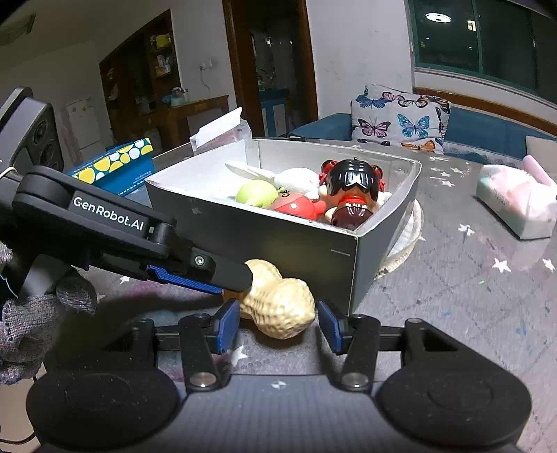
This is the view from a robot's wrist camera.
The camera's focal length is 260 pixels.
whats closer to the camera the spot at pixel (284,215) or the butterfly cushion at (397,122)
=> the spot at pixel (284,215)
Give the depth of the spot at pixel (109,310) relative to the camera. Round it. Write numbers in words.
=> twenty-one centimetres
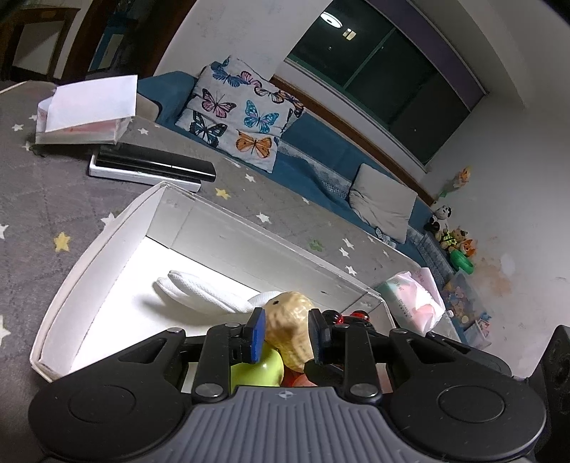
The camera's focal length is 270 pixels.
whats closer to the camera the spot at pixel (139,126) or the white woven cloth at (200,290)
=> the white woven cloth at (200,290)
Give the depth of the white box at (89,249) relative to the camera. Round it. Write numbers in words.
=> twelve centimetres
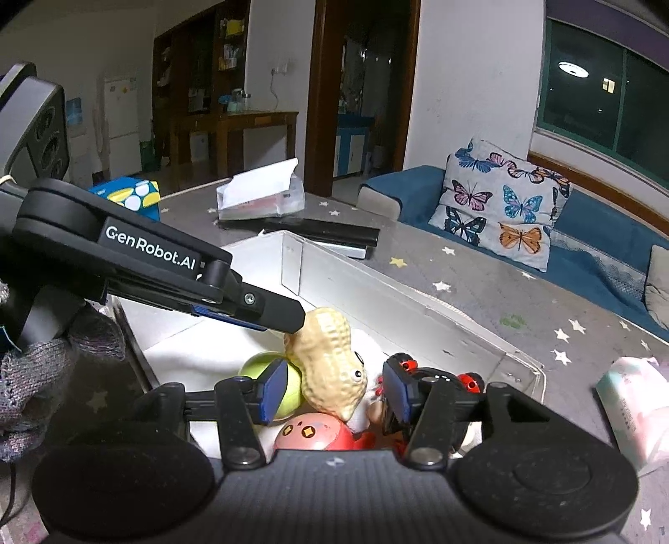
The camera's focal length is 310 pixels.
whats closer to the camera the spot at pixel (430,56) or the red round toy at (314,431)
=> the red round toy at (314,431)
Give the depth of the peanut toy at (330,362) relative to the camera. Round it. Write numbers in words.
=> eighteen centimetres
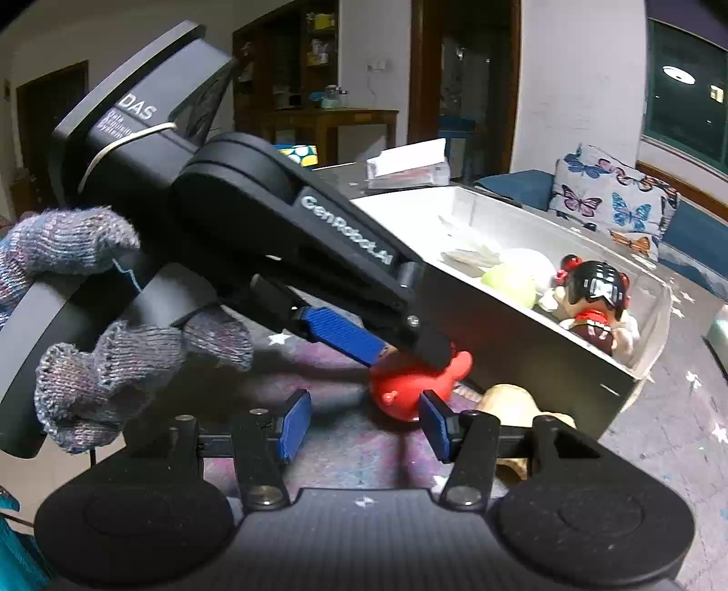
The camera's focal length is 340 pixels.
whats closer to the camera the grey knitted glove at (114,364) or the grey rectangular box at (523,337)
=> the grey knitted glove
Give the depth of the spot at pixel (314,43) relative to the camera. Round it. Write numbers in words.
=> two hundred fifty-nine centimetres
